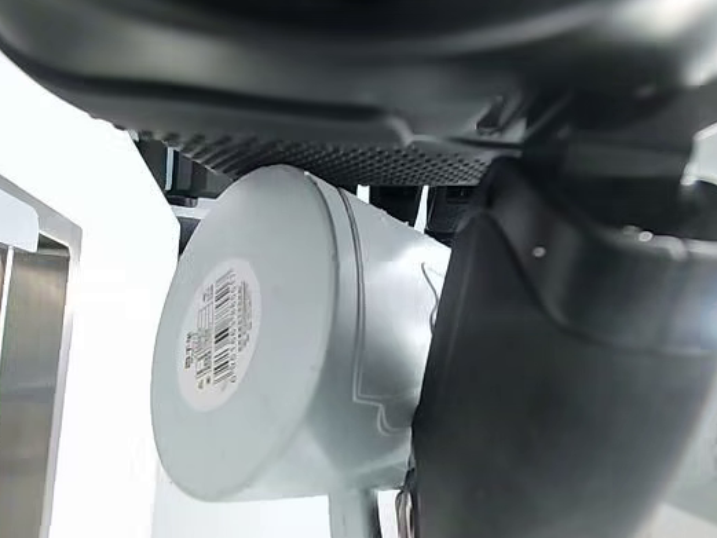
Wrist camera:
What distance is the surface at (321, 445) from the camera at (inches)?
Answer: Approx. 2.5 in.
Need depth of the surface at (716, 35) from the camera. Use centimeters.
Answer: Approx. 4.2 cm.
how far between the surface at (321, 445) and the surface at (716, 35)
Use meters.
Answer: Approx. 0.070 m.
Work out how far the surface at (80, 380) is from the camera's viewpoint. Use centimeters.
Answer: Approx. 44.5 cm.
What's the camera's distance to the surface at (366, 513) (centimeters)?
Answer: Approx. 7.4 cm.
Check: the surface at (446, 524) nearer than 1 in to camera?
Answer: No.
